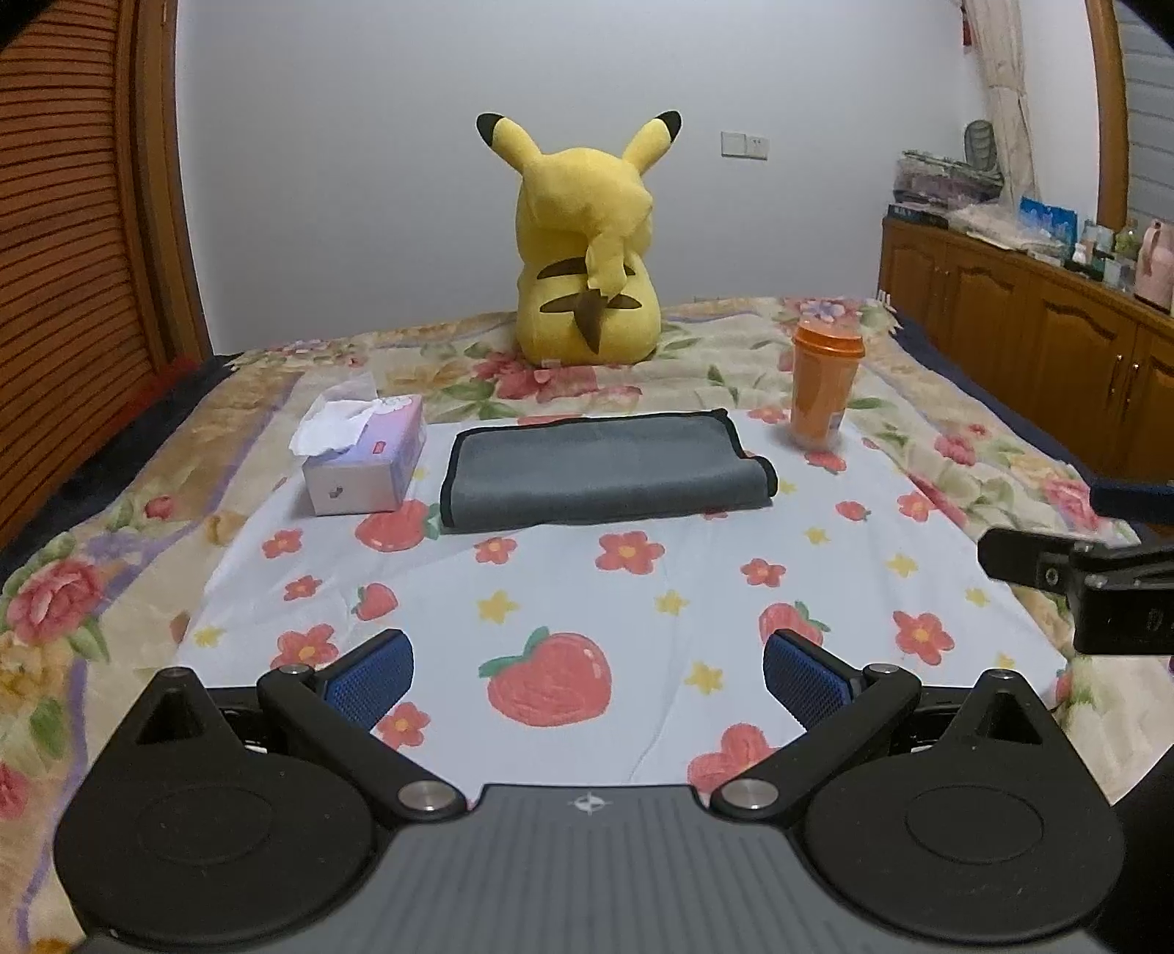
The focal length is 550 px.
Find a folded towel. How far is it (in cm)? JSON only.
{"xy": [601, 470], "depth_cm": 51.6}
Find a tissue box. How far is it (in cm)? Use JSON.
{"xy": [365, 461], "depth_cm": 46.1}
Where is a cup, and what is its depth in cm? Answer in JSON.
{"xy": [825, 381], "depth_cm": 53.2}
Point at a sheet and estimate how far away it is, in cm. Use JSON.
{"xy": [661, 588], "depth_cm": 40.2}
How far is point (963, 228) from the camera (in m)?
1.28
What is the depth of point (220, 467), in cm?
57.7
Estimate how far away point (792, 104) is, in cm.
142.2
